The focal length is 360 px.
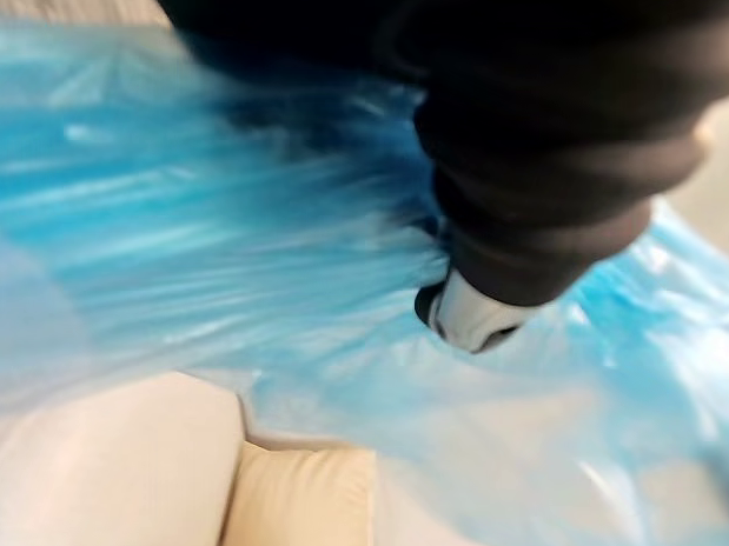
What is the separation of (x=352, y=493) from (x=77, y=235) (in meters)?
0.879

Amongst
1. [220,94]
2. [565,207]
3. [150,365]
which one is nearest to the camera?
[565,207]

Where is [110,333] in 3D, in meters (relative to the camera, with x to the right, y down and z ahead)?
(-0.089, 0.021, 0.129)

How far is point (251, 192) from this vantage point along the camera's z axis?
101 mm

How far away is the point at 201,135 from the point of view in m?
0.095

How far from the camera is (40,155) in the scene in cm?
9.7

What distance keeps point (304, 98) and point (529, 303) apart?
0.241ft

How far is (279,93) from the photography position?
0.088 metres

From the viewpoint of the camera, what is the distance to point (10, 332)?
0.134m

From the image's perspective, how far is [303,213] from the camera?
0.337 feet

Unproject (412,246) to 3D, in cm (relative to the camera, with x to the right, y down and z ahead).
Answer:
(1.5, -0.8, 10.8)

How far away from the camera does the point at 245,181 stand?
10.0 centimetres

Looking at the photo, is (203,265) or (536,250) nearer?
(536,250)

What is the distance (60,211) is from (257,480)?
833mm

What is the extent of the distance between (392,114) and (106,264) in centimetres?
9.3

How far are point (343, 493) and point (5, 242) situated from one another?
33.95 inches

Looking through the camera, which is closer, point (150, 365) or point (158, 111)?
point (158, 111)

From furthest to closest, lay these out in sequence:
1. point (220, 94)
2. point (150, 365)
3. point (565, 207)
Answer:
point (150, 365) → point (220, 94) → point (565, 207)

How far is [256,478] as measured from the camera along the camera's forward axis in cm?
77.8

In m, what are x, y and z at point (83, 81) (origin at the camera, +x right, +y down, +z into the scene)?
(-0.069, -0.047, 0.092)

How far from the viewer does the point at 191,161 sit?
0.322 ft

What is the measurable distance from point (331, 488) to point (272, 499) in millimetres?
128
